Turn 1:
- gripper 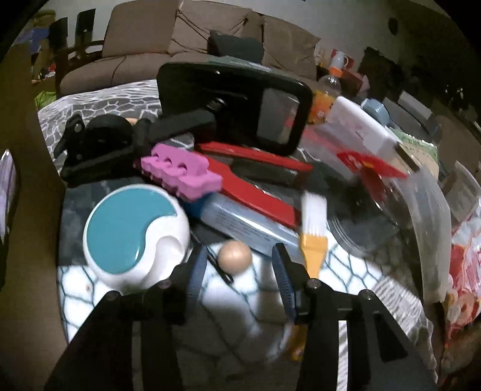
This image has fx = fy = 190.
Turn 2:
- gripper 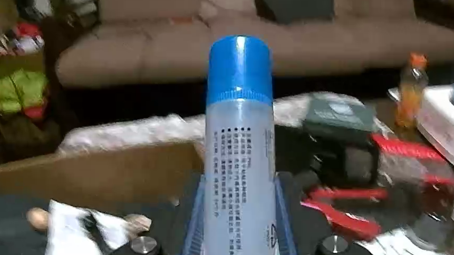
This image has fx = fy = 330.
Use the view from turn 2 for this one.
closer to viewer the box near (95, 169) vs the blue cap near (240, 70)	blue cap
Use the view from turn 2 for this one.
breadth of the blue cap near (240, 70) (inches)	0.9
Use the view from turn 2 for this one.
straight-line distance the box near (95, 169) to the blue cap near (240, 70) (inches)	11.6
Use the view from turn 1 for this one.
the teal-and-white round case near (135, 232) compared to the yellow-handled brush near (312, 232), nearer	teal-and-white round case
